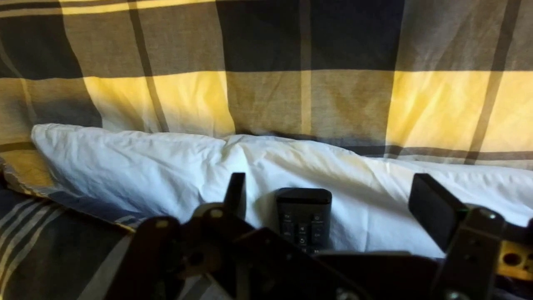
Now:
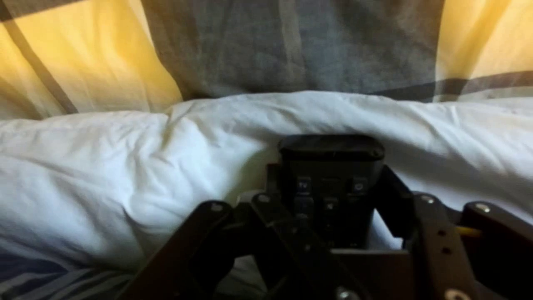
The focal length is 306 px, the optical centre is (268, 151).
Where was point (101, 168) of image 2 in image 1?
[188, 167]
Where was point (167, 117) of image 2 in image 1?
[225, 142]
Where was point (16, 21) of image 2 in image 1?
[154, 77]
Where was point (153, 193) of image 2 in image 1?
[216, 185]
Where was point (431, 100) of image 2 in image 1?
[382, 156]
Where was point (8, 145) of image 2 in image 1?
[135, 145]
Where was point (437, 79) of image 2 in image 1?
[386, 144]
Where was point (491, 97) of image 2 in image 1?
[417, 159]
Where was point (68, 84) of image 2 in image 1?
[169, 114]
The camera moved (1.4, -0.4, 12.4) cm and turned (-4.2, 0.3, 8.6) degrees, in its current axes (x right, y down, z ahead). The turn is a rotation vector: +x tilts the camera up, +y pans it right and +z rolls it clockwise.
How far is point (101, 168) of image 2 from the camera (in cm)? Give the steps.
In image 1: (188, 167)
Lens distortion: small
Without the rotation = (188, 167) rotated by (4.2, -0.3, -8.6) degrees = (188, 157)
Shift in x = 188 − 101 = 87 px
Pixels from centre = 188 − 268 = -80 px
Depth = (focal length × move right − pixels from centre × move ahead) / shift = (306 × 1.4 − (-80) × 12.4) / 87 = (428.4 − (-992)) / 87 = 1420.4 / 87 = 16.3 cm
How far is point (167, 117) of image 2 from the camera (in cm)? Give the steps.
In image 1: (225, 142)
Lens distortion: small
Without the rotation = (225, 142) rotated by (4.2, -0.3, -8.6) degrees = (221, 126)
Shift in x = 221 − 167 = 54 px
Pixels from centre = 221 − 268 = -47 px
Depth = (focal length × move right − pixels from centre × move ahead) / shift = (306 × 1.4 − (-47) × 12.4) / 54 = (428.4 − (-582.8)) / 54 = 1011.2 / 54 = 18.7 cm
